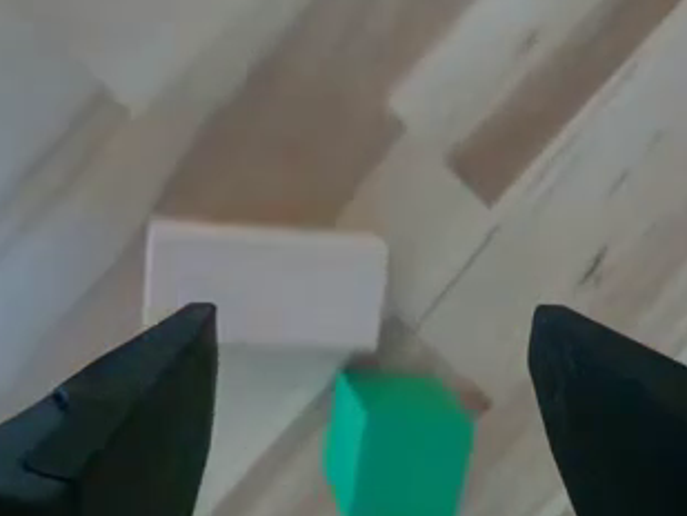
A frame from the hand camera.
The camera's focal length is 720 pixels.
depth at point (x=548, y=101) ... 20.4 cm
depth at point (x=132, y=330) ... 19.3 cm
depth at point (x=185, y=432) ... 8.6 cm
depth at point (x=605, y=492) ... 8.9 cm
